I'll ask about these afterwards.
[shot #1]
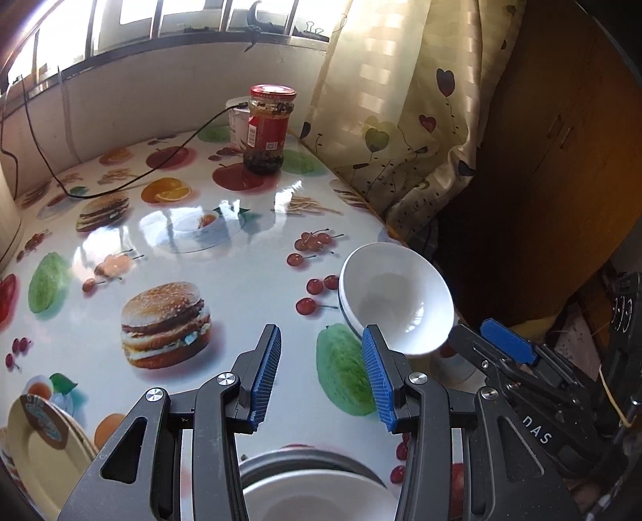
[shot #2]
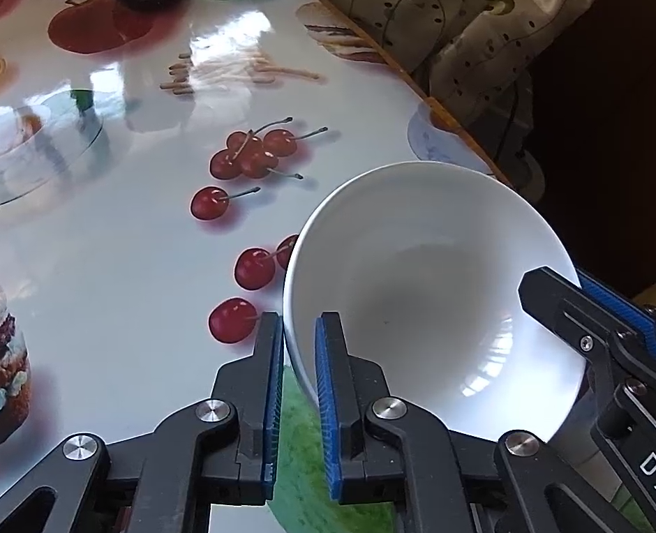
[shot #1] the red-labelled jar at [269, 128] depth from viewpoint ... 29.9cm
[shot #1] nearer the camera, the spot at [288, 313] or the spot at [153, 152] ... the spot at [288, 313]
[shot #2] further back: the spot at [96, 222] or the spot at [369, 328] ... the spot at [96, 222]
